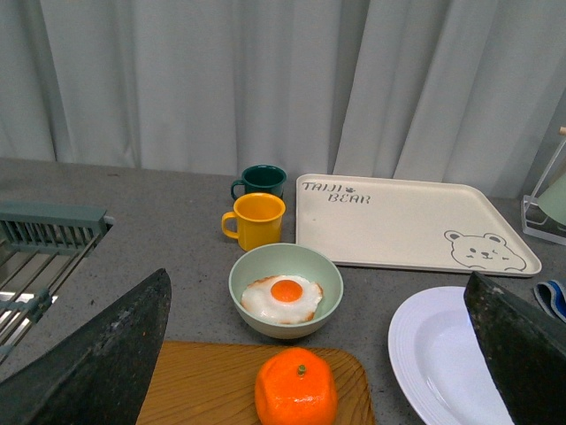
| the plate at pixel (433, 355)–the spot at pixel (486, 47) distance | 50.8 centimetres |
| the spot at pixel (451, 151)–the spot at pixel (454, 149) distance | 1.0 centimetres |
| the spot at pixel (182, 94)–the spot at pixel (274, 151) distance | 20.5 centimetres |
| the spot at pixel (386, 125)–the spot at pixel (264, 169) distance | 25.2 centimetres |
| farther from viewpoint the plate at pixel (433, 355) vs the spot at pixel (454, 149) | the spot at pixel (454, 149) |
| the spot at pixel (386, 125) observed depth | 67.2 centimetres |
